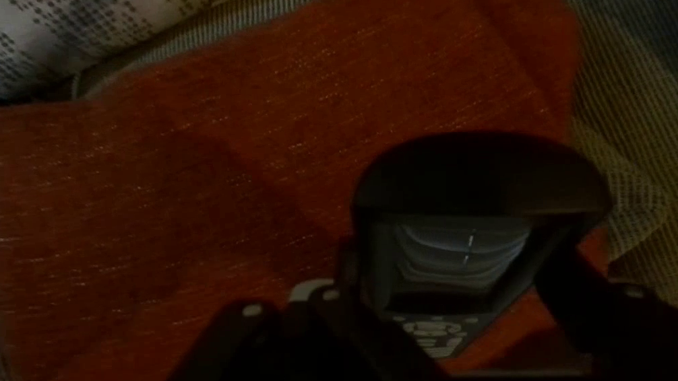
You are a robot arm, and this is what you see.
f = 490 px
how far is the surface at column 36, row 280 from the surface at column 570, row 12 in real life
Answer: It comes to 46.0 cm.
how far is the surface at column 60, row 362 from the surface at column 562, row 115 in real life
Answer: It comes to 40.0 cm.
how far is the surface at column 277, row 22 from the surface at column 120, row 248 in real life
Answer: It comes to 21.3 cm.
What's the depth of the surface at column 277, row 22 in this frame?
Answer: Its depth is about 40.9 cm.
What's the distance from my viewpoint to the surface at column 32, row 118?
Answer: I'd say 42.1 cm.
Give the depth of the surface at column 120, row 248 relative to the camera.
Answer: 36.8 cm from the camera.
